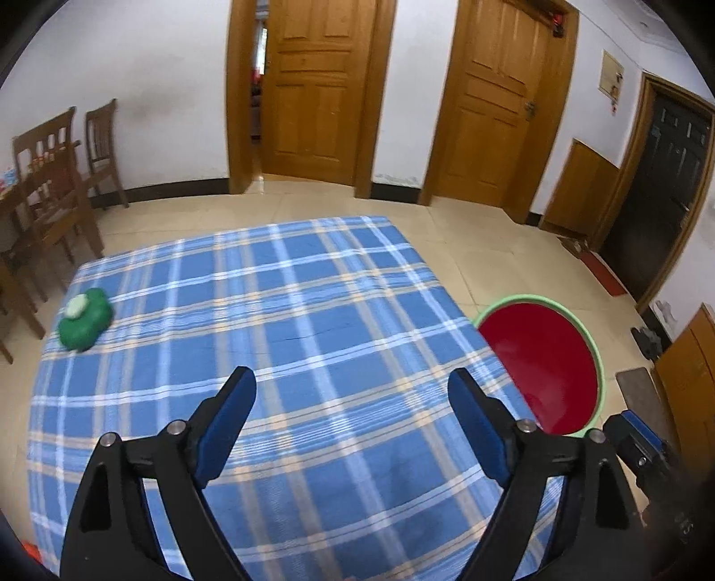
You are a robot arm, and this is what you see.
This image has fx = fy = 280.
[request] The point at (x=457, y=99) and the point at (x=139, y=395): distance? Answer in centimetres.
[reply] 216
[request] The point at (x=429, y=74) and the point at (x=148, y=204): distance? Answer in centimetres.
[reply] 218
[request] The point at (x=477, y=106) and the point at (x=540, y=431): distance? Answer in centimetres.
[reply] 218
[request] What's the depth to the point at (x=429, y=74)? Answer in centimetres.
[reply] 121
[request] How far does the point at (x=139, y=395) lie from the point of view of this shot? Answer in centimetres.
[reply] 19
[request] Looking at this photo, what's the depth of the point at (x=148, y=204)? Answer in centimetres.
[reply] 162
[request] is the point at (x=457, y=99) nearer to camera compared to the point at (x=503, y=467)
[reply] No
